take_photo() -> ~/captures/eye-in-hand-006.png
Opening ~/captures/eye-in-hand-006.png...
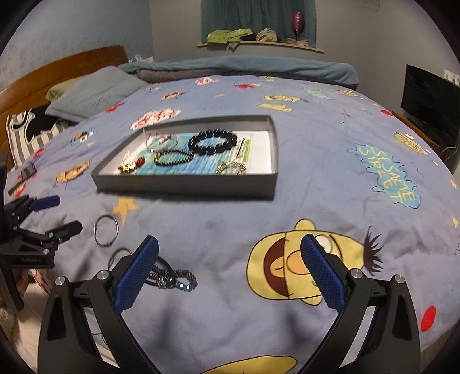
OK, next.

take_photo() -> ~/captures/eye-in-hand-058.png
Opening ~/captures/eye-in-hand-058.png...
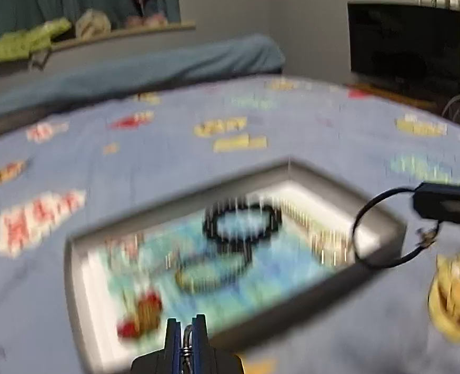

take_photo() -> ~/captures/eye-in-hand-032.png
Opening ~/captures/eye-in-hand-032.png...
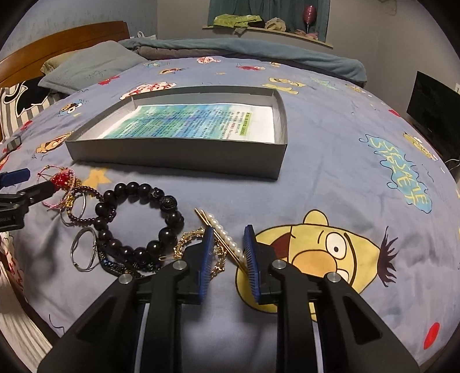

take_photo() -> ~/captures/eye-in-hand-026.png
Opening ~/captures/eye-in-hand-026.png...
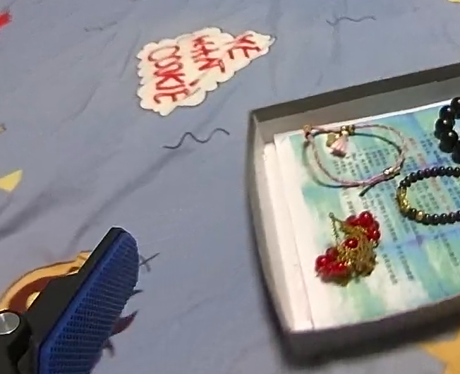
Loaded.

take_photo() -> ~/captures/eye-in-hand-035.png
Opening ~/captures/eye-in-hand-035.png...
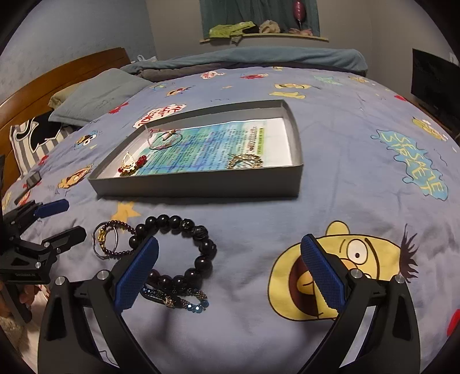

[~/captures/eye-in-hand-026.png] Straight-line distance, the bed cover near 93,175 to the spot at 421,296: 26.6 centimeters.
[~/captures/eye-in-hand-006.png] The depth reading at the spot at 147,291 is 15.4 centimeters.
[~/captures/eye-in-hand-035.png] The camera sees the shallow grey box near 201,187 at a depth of 16.8 centimeters.
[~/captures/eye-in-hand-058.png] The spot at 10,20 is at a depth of 188.3 centimeters.
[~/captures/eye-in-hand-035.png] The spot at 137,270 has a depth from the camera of 7.8 centimeters.
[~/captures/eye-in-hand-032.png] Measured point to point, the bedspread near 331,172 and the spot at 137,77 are 76.4 centimeters apart.
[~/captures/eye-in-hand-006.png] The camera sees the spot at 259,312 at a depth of 13.3 centimeters.
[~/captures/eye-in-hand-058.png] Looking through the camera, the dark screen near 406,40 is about 135.2 centimeters away.
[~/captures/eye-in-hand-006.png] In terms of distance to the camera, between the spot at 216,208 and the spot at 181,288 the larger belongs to the spot at 216,208.
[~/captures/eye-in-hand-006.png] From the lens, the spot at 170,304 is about 14.4 centimeters away.
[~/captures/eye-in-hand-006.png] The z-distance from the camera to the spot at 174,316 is 13.4 centimeters.
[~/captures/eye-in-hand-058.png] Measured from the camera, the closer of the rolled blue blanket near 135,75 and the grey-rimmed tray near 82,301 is the grey-rimmed tray.
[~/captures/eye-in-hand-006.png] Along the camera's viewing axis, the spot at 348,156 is 25.4 centimeters out.
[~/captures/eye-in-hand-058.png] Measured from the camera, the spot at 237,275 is 28.3 centimeters away.
